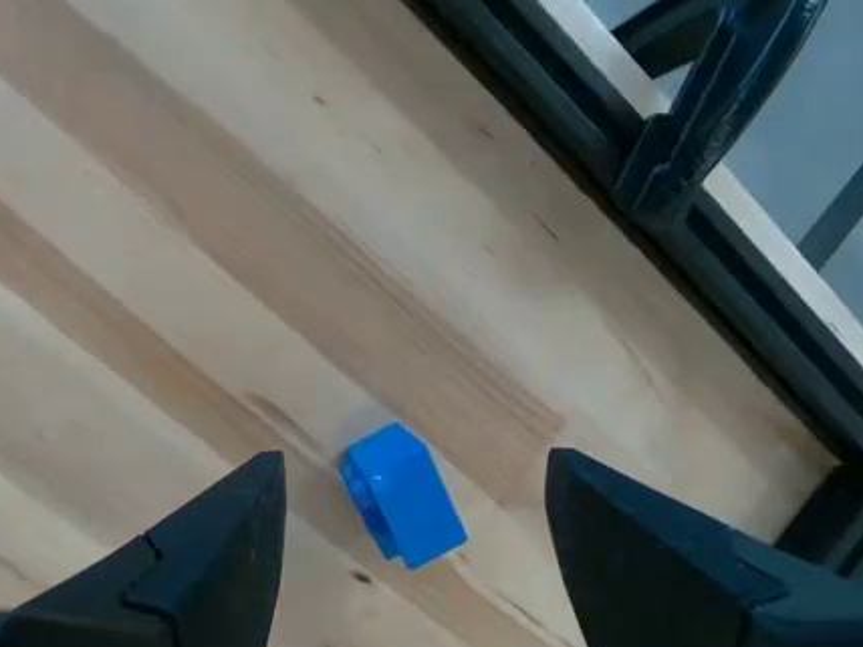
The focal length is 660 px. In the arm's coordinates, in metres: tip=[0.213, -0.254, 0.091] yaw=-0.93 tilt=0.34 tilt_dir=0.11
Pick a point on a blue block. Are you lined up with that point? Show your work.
Blue block: at (396, 486)
Where the gripper would land: (333, 401)
Offset right in the picture: about 0.012 m
Offset up in the picture: about -0.020 m
Picture right, in the arm's axes = (cos(yaw), sin(yaw)) = (cos(-0.93), sin(-0.93)) = (0.598, -0.802)
Picture up, in the arm's axes = (-sin(yaw), cos(yaw)) = (0.802, 0.598)
Move = offset right * picture right + offset up * picture up = 0.012 * (0.598, -0.802) + (-0.020) * (0.802, 0.598) = (-0.009, -0.022) m
Goal = tip + move = (0.213, -0.254) + (-0.009, -0.022) = (0.204, -0.276) m
Distance to move = sqrt((-0.009)^2 + (-0.022)^2) = 0.024 m
Lined up (within 0.02 m)? 0.024 >= 0.02, so no
